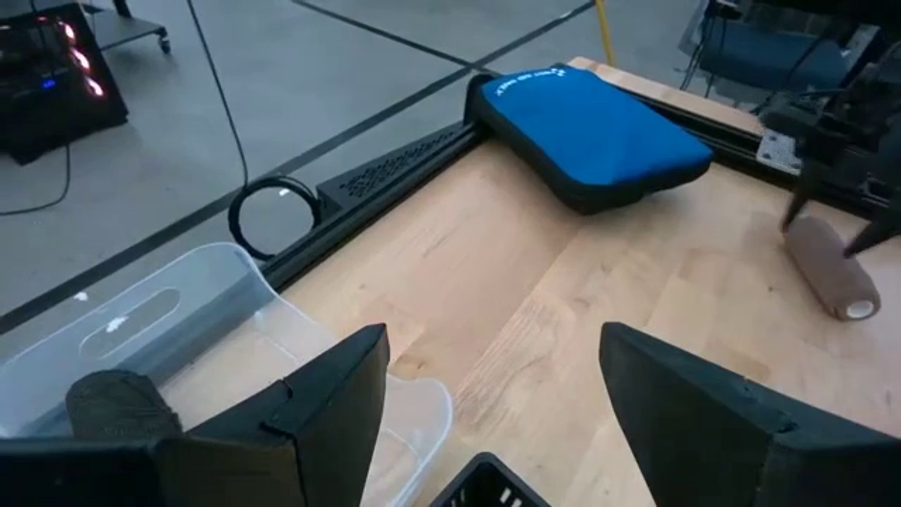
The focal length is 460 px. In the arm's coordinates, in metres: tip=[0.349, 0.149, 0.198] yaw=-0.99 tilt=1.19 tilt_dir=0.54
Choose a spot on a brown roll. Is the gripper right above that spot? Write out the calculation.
Brown roll: pixel (839, 282)
Where the gripper would land: below the image
Gap right in the image ≈ 0.329 m
Gap up in the image ≈ 0.200 m
Image right, in the arm's axes = (cos(yaw), sin(yaw)) = (cos(-0.99), sin(-0.99)) = (0.549, -0.836)
Image up, in the arm's axes = (-sin(yaw), cos(yaw)) = (0.836, 0.549)
Move = gap right · image right + gap up · image up = 0.329 · (0.549, -0.836) + 0.200 · (0.836, 0.549) = (0.348, -0.165) m
New position = tip + move = (0.349, 0.149) + (0.348, -0.165) = (0.697, -0.016) m
Length of the move = √(0.348² + (-0.165)²) = 0.385 m
Lined up (within 0.02 m)? 0.385 ≥ 0.02, so no
